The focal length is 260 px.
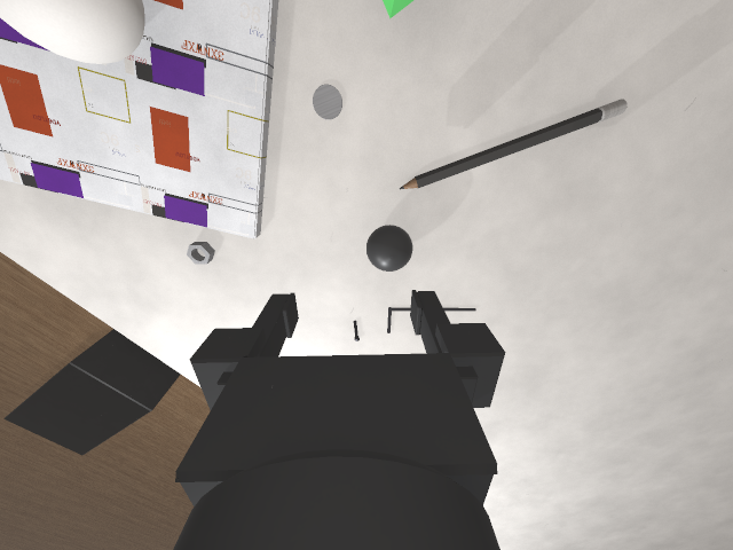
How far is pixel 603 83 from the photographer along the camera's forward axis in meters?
0.162

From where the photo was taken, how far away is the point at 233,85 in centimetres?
15.3

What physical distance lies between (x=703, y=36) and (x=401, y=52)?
0.174 meters

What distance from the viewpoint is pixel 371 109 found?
168 millimetres

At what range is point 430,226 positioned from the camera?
204mm

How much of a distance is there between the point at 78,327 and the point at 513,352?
1.716 m

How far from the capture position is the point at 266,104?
0.525 feet

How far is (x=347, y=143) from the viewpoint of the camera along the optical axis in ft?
0.581

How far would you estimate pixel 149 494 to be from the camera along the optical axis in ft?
6.150

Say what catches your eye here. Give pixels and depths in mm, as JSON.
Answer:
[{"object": "hex key", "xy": [391, 309], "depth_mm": 237}, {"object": "pencil", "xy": [519, 143], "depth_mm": 170}, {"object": "coin", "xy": [328, 102], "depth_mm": 165}, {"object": "ball", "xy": [389, 248], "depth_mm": 177}, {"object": "nut", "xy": [197, 256], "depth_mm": 211}]

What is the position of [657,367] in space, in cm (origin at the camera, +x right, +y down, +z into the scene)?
(30.4, 9.6, 27.4)

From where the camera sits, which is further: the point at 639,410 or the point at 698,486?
the point at 698,486

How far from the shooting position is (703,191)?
192 millimetres

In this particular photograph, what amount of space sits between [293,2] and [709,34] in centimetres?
23.8

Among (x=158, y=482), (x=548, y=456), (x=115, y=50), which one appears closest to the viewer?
(x=115, y=50)

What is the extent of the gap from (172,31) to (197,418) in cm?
184.5

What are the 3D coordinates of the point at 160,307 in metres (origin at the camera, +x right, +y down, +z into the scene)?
(-0.186, 0.030, 0.238)

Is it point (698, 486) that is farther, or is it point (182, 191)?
point (698, 486)
